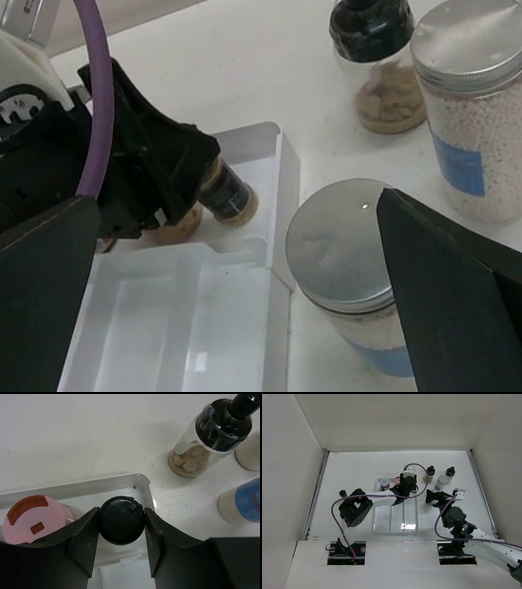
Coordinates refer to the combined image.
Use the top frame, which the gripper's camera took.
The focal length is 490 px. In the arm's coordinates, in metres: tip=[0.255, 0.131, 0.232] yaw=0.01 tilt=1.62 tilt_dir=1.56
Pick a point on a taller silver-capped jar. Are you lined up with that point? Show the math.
Taller silver-capped jar: pixel (475, 117)
Spot straight below the gripper: (321, 300)
Gap right in the picture ~ 0.085 m
Gap up in the picture ~ 0.089 m
Picture right, in the arm's axes = (cos(yaw), sin(yaw)) = (cos(0.01), sin(0.01)) = (1.000, 0.010)
Picture up, in the arm's axes = (-sin(yaw), cos(yaw)) = (-0.010, 1.000)
Move = gap right * picture right + gap up * picture up = 0.085 * (1.000, 0.010) + 0.089 * (-0.010, 1.000) = (0.084, 0.090) m
New position = tip + move = (0.255, 0.131) + (0.084, 0.090) = (0.339, 0.221) m
Length of the move = sqrt(0.084**2 + 0.090**2) = 0.123 m
Lined up (within 0.02 m)? 0.123 >= 0.02, so no
